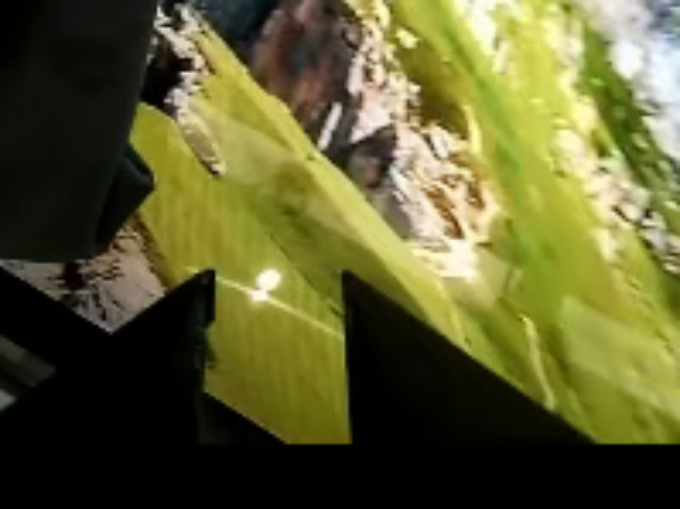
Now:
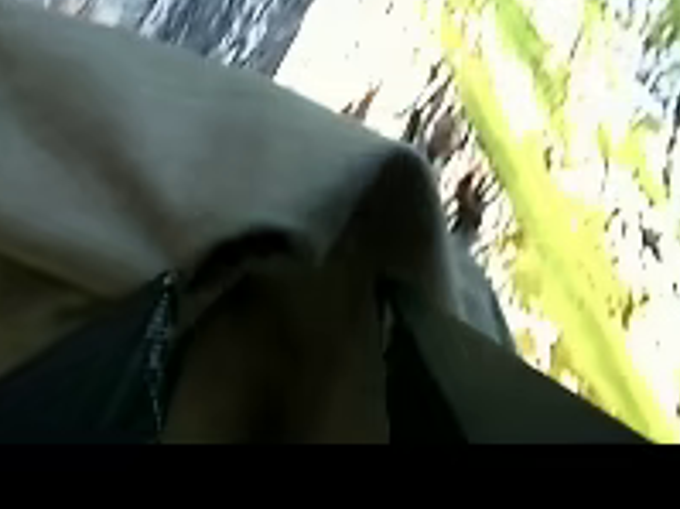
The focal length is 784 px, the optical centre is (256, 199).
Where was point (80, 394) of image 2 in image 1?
on the gripper
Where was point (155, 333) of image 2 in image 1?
on the gripper
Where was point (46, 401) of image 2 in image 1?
on the gripper
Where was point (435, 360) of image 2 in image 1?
on the gripper
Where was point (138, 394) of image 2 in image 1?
on the gripper
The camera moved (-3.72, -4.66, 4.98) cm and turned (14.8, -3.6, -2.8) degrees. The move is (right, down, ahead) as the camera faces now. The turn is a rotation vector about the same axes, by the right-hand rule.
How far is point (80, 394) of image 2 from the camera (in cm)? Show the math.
Same point in image 1: it moves with the camera, so can't triangulate
Depth ≈ 11.2 cm
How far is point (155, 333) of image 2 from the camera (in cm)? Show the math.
Same point in image 1: it moves with the camera, so can't triangulate
Depth ≈ 14.6 cm
